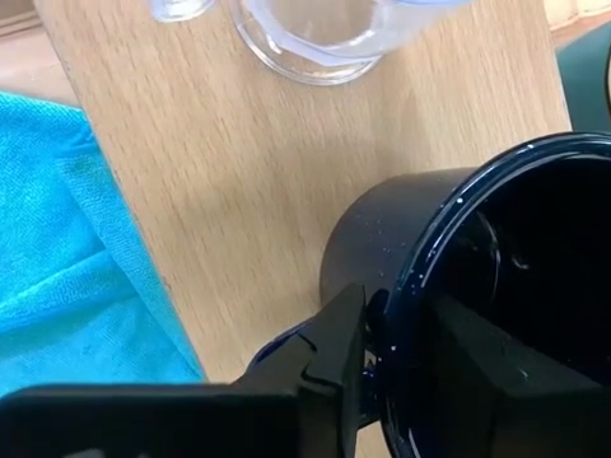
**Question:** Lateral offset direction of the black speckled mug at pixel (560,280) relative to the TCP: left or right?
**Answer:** right

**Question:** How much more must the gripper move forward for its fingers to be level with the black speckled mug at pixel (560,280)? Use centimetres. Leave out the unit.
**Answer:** 3.9

